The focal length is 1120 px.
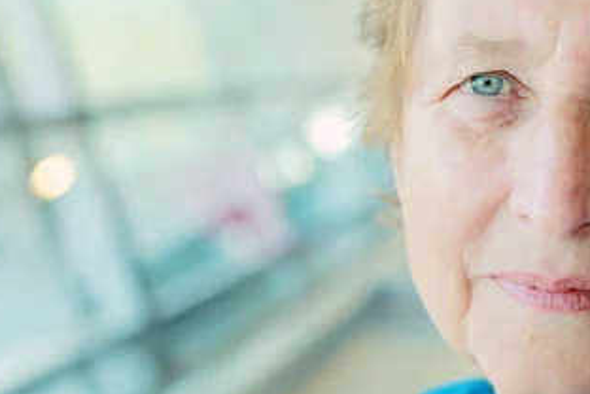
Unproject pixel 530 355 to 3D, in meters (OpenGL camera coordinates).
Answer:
(0.23, -0.16, -1.11)

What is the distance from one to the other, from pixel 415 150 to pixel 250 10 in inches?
310

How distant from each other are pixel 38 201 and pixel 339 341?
2524mm

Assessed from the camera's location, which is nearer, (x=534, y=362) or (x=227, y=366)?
(x=534, y=362)

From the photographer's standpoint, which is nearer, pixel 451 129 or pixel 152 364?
pixel 451 129

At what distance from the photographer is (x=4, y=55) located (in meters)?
5.50

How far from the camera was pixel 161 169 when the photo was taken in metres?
7.19

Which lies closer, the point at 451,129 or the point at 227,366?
the point at 451,129

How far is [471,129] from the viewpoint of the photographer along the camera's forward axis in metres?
1.14

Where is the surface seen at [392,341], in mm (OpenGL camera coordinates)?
(277, -410, -3186)

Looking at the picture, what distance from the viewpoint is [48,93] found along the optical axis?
584 cm

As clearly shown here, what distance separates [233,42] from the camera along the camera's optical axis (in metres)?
8.41

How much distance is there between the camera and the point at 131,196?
6.82 metres

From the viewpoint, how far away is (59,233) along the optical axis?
5972mm

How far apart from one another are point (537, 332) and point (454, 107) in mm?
245

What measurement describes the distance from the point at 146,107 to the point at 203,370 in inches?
70.1

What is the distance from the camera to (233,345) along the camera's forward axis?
19.1 feet

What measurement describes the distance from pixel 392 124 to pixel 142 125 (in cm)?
543

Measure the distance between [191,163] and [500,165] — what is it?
6.58 m

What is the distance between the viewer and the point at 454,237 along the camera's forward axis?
1161 millimetres

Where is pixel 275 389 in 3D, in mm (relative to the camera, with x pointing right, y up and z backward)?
(-63, -617, -3629)

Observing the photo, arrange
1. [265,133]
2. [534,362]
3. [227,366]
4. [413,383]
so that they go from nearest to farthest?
[534,362], [413,383], [227,366], [265,133]

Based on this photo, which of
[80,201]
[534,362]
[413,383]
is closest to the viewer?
[534,362]
